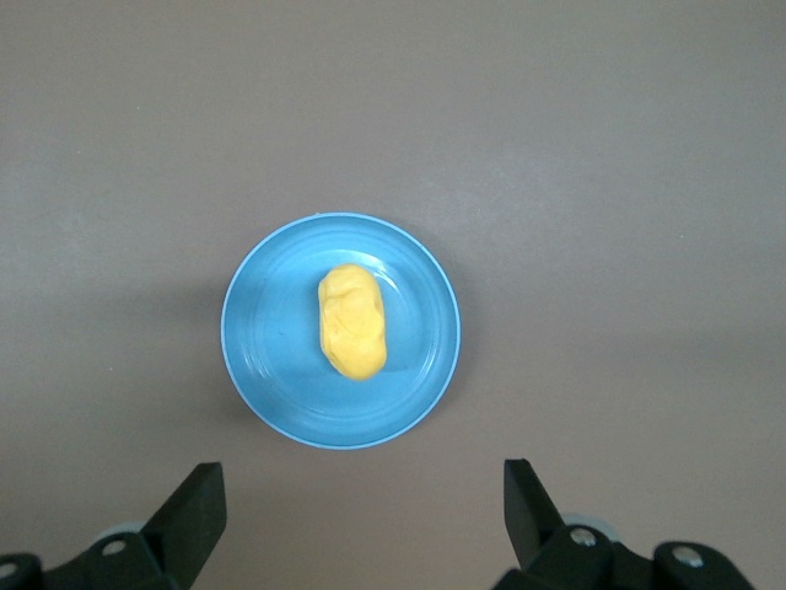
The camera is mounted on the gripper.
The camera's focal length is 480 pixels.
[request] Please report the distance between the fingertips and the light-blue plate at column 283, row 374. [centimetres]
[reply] 25.9 centimeters
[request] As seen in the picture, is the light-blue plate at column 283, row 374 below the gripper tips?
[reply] no
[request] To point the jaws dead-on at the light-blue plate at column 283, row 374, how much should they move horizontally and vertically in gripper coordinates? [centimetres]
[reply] left by 8.4 centimeters and down by 3.5 centimeters
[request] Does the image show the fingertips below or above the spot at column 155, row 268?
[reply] below
